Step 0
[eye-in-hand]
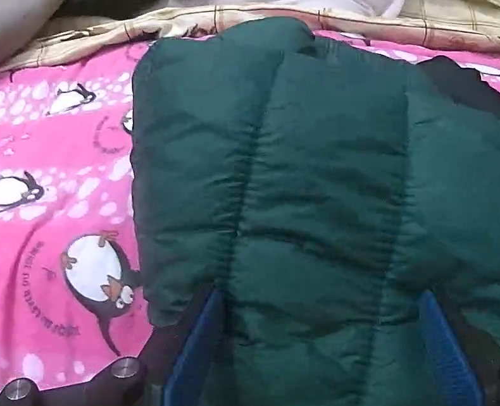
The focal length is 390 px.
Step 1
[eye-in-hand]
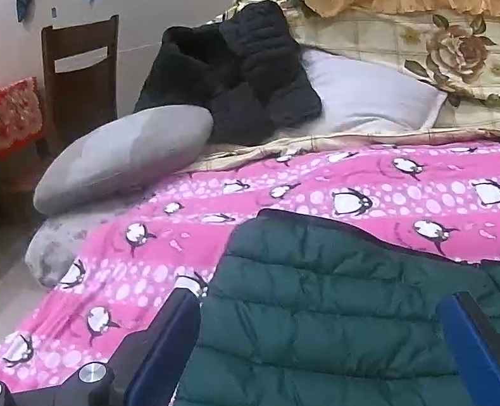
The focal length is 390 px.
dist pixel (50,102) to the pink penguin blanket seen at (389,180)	41.1 inches
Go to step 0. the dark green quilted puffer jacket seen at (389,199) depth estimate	4.3 inches
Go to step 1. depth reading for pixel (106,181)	29.1 inches
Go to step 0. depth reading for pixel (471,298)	3.8 inches
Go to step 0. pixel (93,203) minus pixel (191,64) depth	2.6 inches
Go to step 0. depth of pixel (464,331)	3.2 inches
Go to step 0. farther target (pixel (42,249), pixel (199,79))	Pixel (42,249)
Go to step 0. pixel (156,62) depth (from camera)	6.0 inches
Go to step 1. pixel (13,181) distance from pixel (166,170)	52.6 inches
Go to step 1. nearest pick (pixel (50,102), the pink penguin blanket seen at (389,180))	The pink penguin blanket seen at (389,180)
